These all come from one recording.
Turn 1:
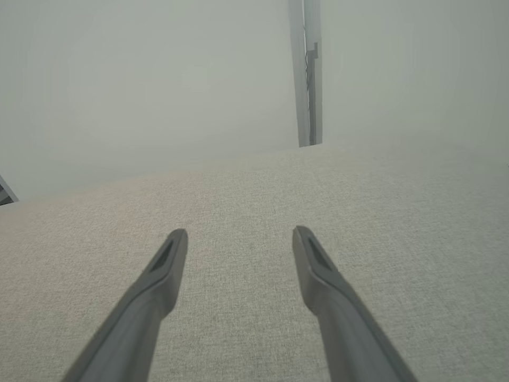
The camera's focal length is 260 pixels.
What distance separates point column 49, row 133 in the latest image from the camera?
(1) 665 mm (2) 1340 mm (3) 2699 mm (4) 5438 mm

(1)

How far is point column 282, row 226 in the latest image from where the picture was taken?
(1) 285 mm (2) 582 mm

(1)

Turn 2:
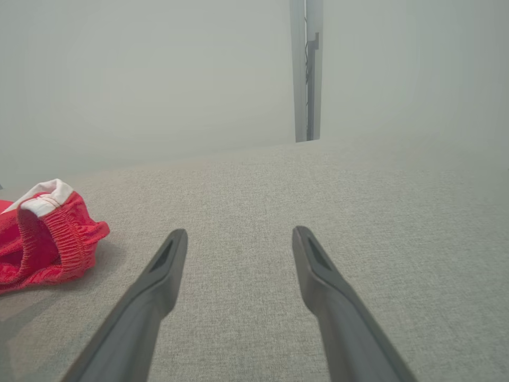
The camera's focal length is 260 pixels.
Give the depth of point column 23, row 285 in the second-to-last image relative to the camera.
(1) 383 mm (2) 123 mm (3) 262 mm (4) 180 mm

(3)

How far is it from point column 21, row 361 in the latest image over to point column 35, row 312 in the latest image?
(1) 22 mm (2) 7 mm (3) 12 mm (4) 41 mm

(4)

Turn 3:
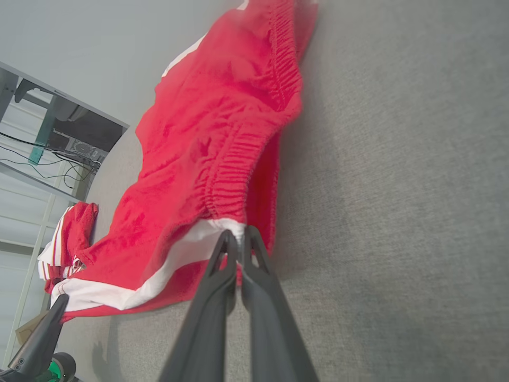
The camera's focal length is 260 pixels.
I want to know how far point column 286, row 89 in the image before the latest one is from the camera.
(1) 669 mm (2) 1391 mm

(1)

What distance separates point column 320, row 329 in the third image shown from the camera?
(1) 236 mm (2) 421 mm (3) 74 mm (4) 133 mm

(4)

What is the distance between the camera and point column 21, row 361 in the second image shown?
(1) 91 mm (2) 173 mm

(2)

